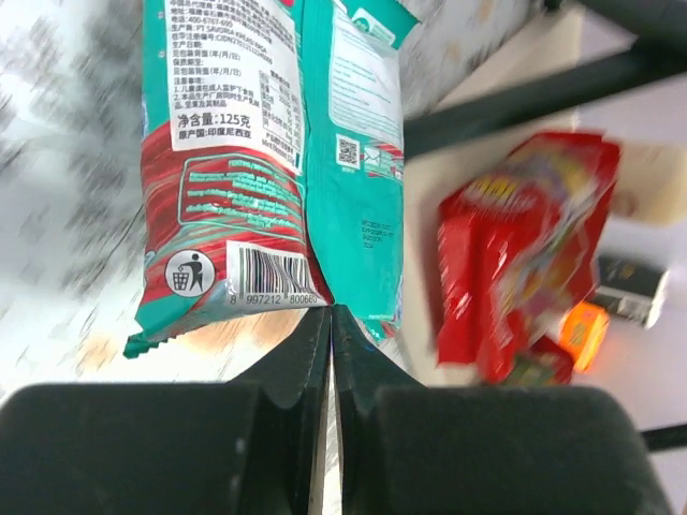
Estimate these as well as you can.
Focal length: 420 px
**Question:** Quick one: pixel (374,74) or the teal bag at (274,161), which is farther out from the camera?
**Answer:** Pixel (374,74)

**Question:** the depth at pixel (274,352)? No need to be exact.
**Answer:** About 10 cm

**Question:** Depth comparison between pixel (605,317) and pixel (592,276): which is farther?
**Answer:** Pixel (605,317)

